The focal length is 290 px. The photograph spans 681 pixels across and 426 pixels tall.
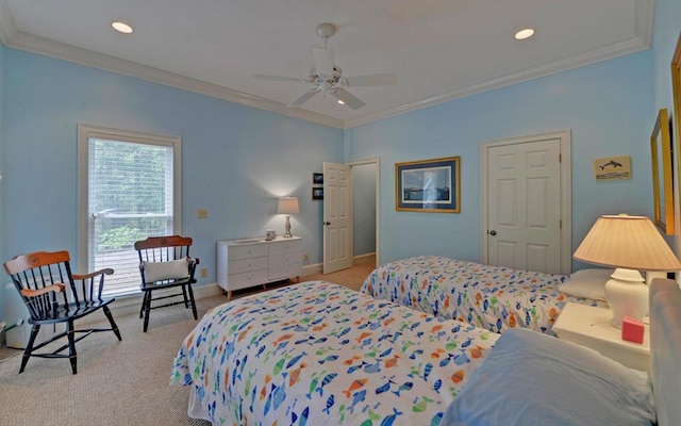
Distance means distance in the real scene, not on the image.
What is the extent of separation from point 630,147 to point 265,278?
4326 mm

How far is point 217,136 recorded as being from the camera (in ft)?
13.0

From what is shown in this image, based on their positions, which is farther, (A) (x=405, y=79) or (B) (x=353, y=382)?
(A) (x=405, y=79)

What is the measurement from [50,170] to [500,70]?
484 centimetres

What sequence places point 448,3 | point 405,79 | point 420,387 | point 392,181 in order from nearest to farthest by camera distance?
point 420,387 → point 448,3 → point 405,79 → point 392,181

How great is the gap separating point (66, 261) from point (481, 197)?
4422 millimetres

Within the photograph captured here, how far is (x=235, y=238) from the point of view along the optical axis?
419cm

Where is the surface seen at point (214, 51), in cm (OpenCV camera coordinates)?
(-127, -162, 297)

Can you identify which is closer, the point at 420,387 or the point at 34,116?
the point at 420,387

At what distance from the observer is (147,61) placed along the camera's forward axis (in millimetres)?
3193

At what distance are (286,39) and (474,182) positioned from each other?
282 centimetres

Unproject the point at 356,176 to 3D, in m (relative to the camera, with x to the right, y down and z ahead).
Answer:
(0.36, -0.79, 6.37)

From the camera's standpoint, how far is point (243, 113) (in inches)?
165

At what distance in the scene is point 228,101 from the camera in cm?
404

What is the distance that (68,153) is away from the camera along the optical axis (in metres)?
2.94

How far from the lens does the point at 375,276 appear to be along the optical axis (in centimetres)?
303

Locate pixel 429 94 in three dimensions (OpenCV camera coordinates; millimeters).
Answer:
(1238, -1653, 4109)

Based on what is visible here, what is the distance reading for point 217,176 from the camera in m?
3.98

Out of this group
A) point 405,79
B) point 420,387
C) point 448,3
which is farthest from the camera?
point 405,79

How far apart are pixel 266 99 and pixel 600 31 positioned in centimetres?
381

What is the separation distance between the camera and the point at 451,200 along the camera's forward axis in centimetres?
411

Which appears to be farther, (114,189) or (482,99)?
(482,99)

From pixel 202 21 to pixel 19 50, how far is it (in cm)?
180
